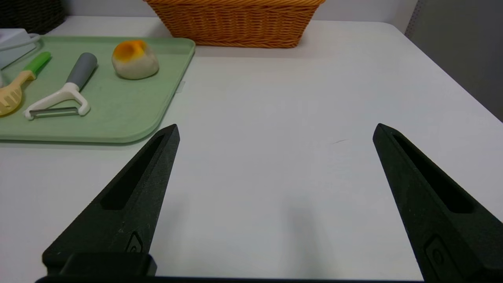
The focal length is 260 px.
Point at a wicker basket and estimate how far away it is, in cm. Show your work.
Pixel: (221, 22)
Edges: (164, 23), (307, 23)
Span in the image = 307 - 164 = 143 px
Physical span: about 24.0 cm
Distance = focal length * physical span / span in the image = 260 * 24.0 / 143 = 43.6 cm
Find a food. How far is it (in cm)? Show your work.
Pixel: (135, 62)
Edges: (112, 64), (154, 55)
Span in the image = sqrt((154 - 112)^2 + (64 - 55)^2) = 43 px
Physical span: about 5.9 cm
Distance = focal length * physical span / span in the image = 260 * 5.9 / 43 = 35.7 cm
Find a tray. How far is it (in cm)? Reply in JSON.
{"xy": [128, 102], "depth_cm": 32.0}
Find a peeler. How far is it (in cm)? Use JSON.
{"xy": [84, 67], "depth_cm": 35.3}
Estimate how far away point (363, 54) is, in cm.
44.1
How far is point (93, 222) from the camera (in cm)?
6.8
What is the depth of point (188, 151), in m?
0.26
